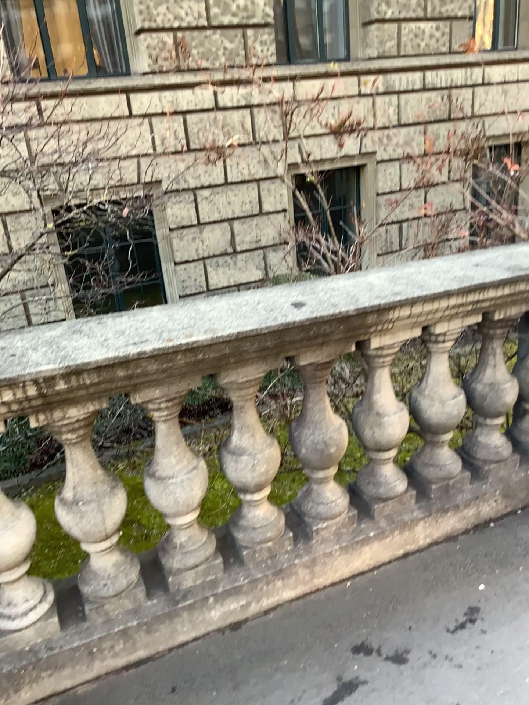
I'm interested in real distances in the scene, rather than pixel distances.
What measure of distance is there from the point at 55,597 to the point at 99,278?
1864mm

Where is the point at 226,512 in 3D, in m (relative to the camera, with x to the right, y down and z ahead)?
(-0.14, 0.64, 2.21)

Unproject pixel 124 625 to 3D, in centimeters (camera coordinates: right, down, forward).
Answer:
(-42, 85, 177)

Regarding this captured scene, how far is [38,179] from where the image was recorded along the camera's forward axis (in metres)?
2.05

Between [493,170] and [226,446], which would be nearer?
[226,446]

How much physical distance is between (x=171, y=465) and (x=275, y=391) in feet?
4.61

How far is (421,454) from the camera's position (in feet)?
7.27

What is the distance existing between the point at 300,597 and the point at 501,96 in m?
2.88

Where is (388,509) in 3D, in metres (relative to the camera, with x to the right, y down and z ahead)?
(0.46, 0.60, 2.13)

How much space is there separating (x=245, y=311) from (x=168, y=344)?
0.85 ft

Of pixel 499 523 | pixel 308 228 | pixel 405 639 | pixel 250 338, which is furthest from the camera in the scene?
pixel 308 228

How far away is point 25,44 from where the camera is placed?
5.39 feet

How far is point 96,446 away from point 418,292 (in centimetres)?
123

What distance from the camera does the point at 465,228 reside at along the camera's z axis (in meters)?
2.55

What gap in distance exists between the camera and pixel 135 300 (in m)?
3.34

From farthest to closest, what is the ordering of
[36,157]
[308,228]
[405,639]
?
[308,228] > [36,157] > [405,639]

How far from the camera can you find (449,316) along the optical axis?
6.32 ft

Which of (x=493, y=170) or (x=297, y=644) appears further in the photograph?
(x=493, y=170)

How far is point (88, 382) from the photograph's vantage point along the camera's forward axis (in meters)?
1.45

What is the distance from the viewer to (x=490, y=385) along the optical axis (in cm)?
225

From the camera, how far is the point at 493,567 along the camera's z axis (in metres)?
2.11

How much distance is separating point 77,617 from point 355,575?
0.97 metres

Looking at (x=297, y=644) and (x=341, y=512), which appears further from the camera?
(x=341, y=512)
